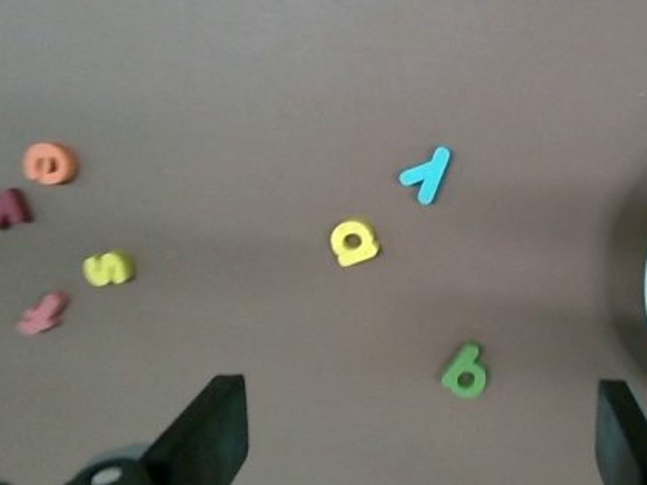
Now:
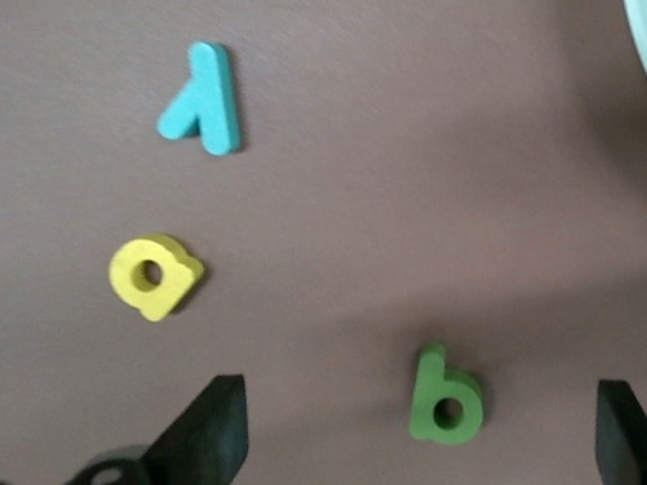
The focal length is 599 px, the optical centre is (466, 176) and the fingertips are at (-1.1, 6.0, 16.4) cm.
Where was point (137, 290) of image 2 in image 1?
[342, 246]
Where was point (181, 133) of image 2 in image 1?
[410, 184]
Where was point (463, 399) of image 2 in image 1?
[476, 375]
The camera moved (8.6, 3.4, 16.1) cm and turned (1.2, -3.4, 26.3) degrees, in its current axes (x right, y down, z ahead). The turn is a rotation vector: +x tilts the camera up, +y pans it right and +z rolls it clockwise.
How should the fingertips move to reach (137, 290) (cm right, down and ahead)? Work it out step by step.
In image 1: (342, 246)
Lens distortion: small
Corrected for the turn = (342, 246) rotated by (-1.2, 3.4, -26.3) degrees = (423, 297)
Parallax in x = 423 - 137 = 286 px
Pixels from centre = 423 - 466 = -43 px
Depth = (focal length · move right - pixels from centre · move ahead) / parallax = (599 · 8.6 - (-43) · 16.1) / 286 = (5151.4 - (-692.3)) / 286 = 5843.7 / 286 = 20.4 cm
Right of the camera = (x - centre x) · depth / focal length = (137 - 466) · 20.4 / 599 = -11.2 cm
Down from the camera = (y - centre y) · depth / focal length = (290 - 176) · 20.4 / 599 = 3.9 cm
From the fingertips = (right, down, depth) - fingertips = (-11.2, 3.9, 20.4) - (-1.1, 6.0, 16.4) = (-10.1, -2.1, 4.0) cm
Is that point where the fingertips would close? no
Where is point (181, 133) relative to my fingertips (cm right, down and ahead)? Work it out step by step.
In image 1: (410, 184)
Lens distortion: small
Corrected for the turn = (410, 184) rotated by (-1.2, 3.4, -26.3) degrees = (457, 212)
Parallax in x = 457 - 181 = 276 px
Pixels from centre = 457 - 466 = -9 px
Depth = (focal length · move right - pixels from centre · move ahead) / parallax = (599 · 8.6 - (-9) · 16.1) / 276 = (5151.4 - (-144.9)) / 276 = 5296.3 / 276 = 19.2 cm
Right of the camera = (x - centre x) · depth / focal length = (181 - 466) · 19.2 / 599 = -9.1 cm
Down from the camera = (y - centre y) · depth / focal length = (133 - 176) · 19.2 / 599 = -1.4 cm
From the fingertips = (right, down, depth) - fingertips = (-9.1, -1.4, 19.2) - (-1.1, 6.0, 16.4) = (-8.0, -7.4, 2.8) cm
Is that point where the fingertips would close? no
